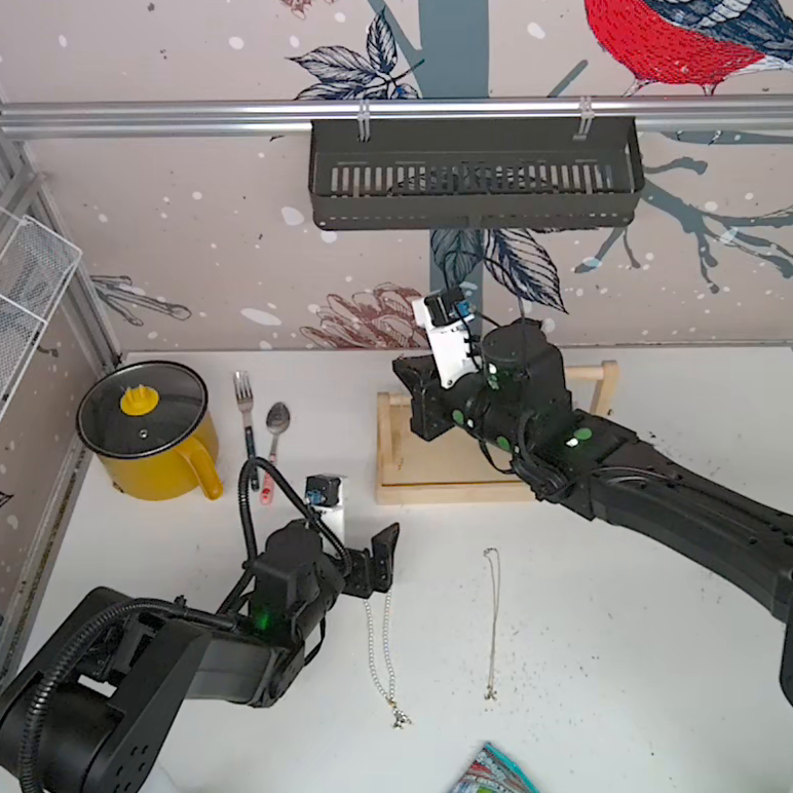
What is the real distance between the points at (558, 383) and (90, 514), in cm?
71.9
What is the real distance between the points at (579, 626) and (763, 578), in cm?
44.4
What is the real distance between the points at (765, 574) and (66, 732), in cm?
46.3
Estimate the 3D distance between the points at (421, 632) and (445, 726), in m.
0.115
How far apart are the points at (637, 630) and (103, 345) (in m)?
0.928
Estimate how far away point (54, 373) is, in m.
1.134
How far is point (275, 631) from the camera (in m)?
0.738
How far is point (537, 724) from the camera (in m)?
0.856
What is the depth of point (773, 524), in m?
0.530
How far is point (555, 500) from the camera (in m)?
0.641
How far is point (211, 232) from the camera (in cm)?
109.9
